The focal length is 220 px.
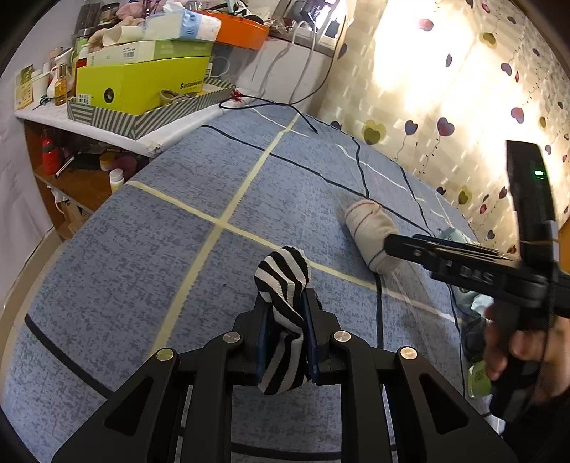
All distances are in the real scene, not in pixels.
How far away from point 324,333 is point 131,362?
4.45 inches

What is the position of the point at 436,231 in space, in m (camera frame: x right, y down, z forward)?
(0.315, -0.016, 0.373)

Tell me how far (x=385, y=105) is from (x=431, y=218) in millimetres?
334

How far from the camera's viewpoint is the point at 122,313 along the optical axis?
107 millimetres

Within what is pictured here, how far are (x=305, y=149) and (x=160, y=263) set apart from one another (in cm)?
29.7

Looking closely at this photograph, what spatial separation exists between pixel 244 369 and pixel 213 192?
0.176 meters

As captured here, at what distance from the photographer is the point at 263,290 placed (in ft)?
0.351

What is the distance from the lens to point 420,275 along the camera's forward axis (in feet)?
0.827

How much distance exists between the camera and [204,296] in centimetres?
14.0

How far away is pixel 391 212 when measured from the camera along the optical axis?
1.064 feet

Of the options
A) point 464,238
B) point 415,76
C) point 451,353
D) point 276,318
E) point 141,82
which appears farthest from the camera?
point 415,76

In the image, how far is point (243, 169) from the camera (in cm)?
24.7

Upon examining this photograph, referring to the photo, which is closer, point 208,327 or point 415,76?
point 208,327

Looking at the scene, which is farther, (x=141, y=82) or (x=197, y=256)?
(x=141, y=82)

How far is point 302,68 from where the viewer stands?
0.513 meters

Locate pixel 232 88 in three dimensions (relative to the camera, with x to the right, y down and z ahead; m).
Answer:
(-0.119, -0.353, 0.417)

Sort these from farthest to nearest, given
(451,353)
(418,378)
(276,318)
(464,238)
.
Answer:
(464,238)
(451,353)
(276,318)
(418,378)

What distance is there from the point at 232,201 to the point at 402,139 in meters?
0.560

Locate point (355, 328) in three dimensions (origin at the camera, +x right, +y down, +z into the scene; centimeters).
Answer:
(6.1, 7.5, 16.7)

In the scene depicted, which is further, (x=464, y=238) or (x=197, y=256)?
(x=464, y=238)

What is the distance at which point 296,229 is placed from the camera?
0.215 m

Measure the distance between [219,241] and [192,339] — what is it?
82mm

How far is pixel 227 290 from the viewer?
0.150 meters
